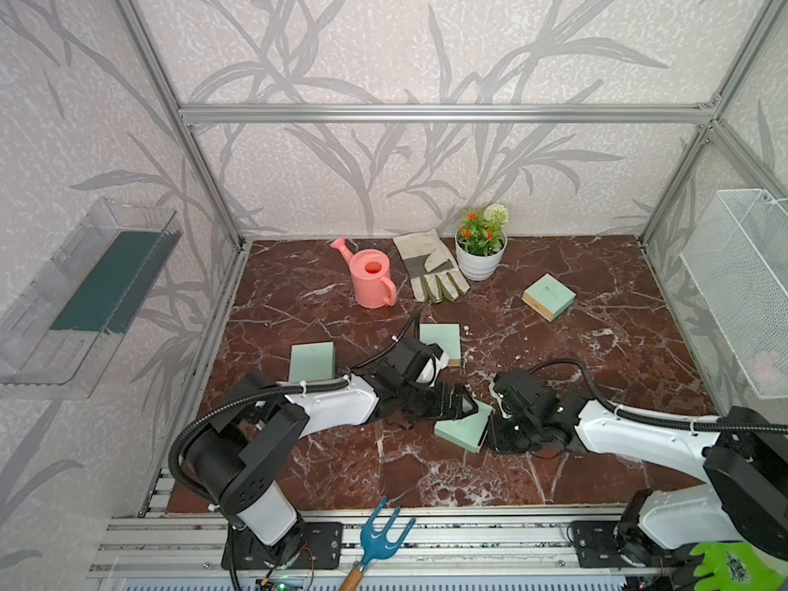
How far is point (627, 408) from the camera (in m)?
0.569
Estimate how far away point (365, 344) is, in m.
1.016
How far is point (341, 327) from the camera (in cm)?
104.8
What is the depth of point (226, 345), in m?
1.018
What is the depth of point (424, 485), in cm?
81.9
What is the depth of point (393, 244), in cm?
122.5
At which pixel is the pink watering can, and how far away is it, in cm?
(373, 287), 102.3 cm
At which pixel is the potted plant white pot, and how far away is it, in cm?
(481, 239), 102.4 cm
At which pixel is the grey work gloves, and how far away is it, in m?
(435, 277), 1.130 m
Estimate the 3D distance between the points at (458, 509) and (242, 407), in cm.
50.2
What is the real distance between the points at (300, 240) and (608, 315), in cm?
86.4
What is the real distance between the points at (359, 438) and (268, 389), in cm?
43.6
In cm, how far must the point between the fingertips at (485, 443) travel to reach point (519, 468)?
7.9
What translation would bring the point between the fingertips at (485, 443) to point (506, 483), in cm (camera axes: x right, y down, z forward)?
3.5, 6.3, -3.5
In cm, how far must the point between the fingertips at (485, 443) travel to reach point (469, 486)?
8.6
